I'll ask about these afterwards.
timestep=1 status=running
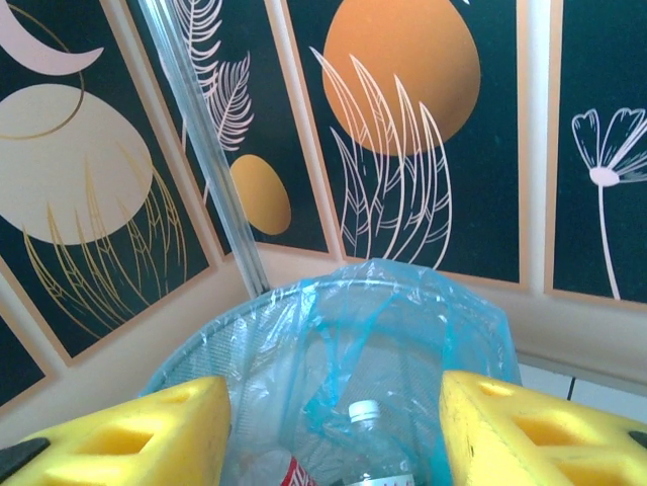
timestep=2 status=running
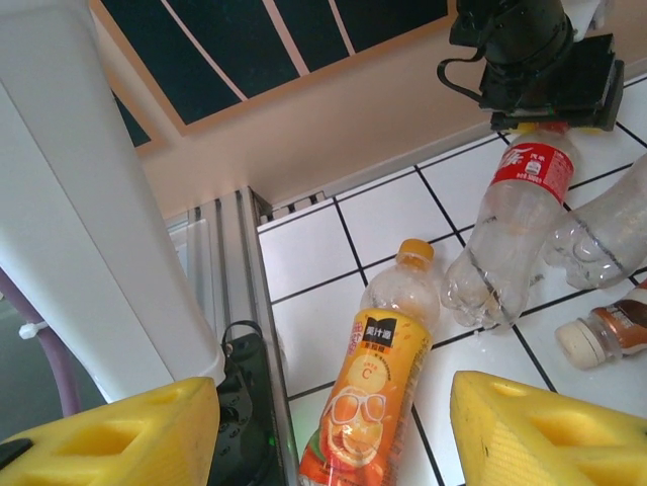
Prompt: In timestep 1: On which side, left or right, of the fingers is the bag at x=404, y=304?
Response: Right

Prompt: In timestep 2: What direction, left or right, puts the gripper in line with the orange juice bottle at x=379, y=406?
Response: Right

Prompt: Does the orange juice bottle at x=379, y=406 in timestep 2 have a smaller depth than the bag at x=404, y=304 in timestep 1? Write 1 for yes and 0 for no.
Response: 1

